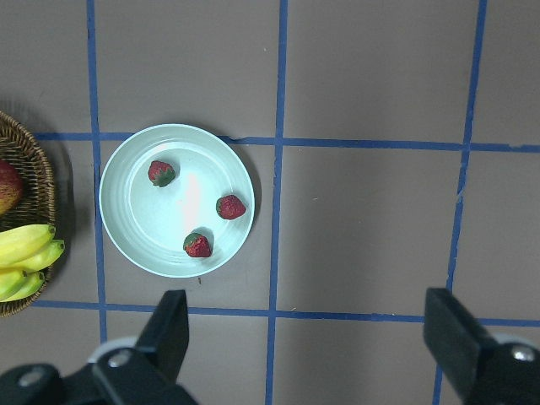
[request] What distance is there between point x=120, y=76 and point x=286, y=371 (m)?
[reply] Approx. 0.456 m
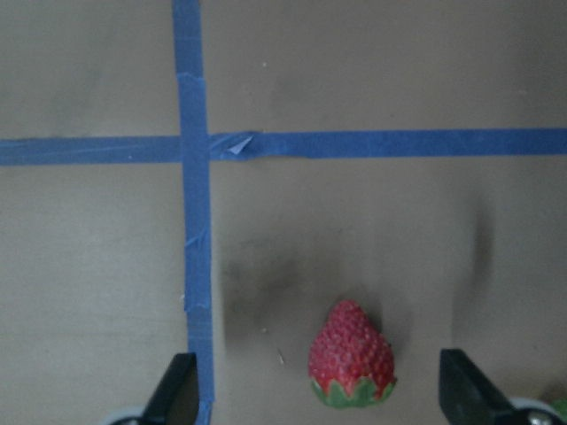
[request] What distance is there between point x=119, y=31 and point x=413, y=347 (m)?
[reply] Approx. 0.164 m
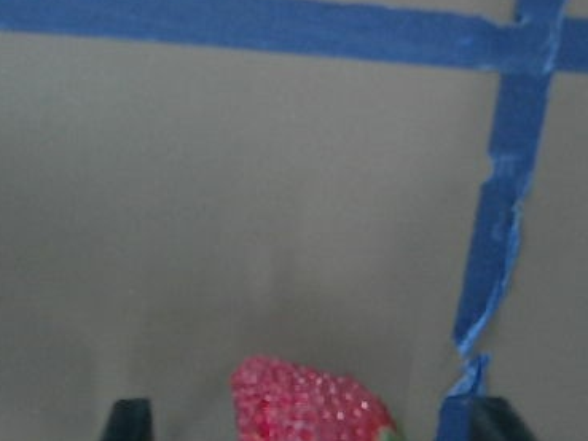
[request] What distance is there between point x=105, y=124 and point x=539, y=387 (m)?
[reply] Approx. 0.106 m
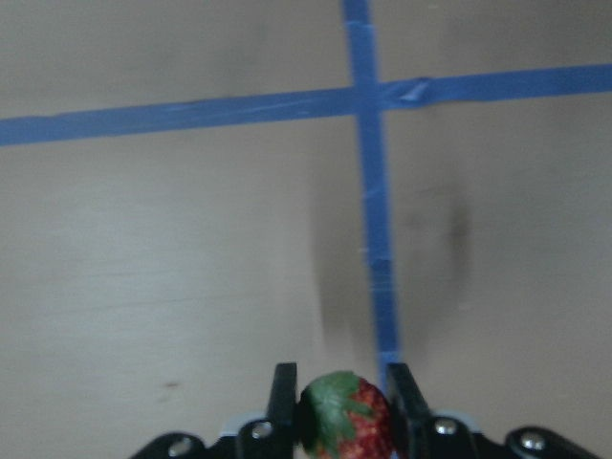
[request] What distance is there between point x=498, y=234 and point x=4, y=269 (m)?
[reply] Approx. 0.197 m
